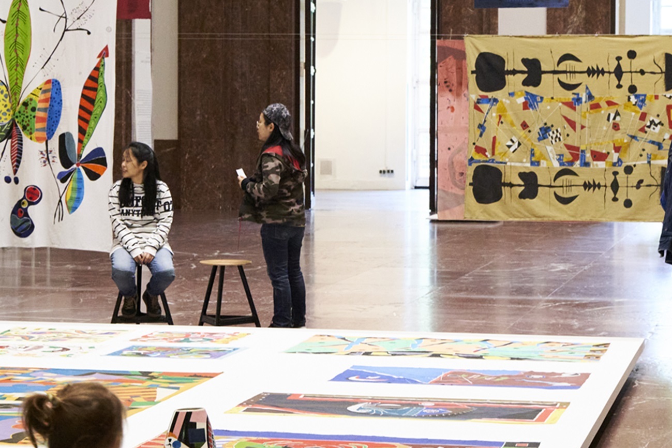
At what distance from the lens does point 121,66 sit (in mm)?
16088

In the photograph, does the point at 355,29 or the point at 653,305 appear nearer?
the point at 653,305

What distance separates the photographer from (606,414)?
7.30 m

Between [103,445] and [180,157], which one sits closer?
[103,445]

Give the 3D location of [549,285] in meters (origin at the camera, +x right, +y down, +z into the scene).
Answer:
(1.82, 0.52, 13.13)

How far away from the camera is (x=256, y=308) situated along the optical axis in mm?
11701

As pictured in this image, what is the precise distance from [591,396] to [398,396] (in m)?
0.90

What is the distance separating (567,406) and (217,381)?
171 cm

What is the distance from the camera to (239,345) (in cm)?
868

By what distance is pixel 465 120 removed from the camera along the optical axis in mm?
17060

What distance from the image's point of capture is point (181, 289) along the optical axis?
1250 cm

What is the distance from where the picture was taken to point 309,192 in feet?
72.6

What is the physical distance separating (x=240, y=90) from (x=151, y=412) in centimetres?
1491

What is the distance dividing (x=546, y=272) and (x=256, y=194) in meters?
5.01

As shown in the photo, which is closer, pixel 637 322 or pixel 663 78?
pixel 637 322

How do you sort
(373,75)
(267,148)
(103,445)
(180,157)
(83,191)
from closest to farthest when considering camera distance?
1. (103,445)
2. (267,148)
3. (83,191)
4. (180,157)
5. (373,75)

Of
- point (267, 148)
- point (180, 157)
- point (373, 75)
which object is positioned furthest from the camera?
point (373, 75)

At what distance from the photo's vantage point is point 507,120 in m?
14.6

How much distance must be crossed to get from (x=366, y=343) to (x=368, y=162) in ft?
58.9

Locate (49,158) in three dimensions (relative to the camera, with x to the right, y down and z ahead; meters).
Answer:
(-2.59, -0.59, 13.90)

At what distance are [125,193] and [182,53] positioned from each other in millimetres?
11168

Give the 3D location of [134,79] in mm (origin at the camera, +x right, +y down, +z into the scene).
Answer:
(-1880, -1351, 14302)

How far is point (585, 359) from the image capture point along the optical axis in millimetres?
8428
